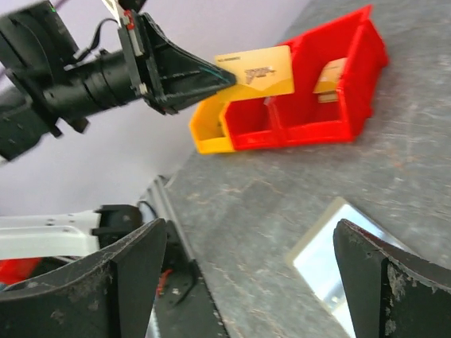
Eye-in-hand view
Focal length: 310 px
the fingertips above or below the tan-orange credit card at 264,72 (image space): below
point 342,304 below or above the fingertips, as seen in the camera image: below
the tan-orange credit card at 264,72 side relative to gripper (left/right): right
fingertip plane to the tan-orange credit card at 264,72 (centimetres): 24
